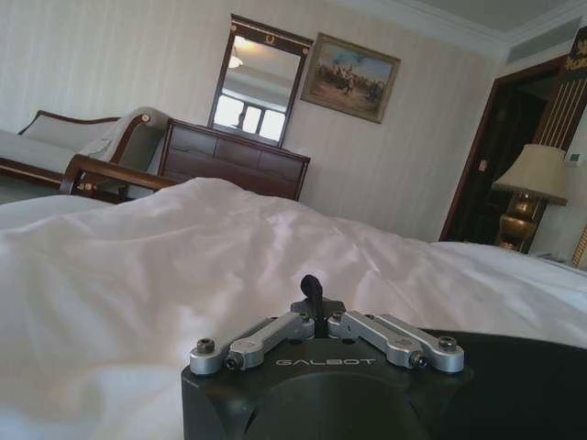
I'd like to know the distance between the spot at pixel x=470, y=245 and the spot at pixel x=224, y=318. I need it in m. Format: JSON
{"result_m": 1.44}
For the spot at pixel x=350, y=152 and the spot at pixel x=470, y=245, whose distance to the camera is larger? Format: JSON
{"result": "spot at pixel x=350, y=152"}
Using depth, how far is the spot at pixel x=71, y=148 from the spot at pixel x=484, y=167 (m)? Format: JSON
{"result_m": 3.76}
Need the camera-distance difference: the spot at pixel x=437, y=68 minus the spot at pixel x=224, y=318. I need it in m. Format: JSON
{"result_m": 3.10}
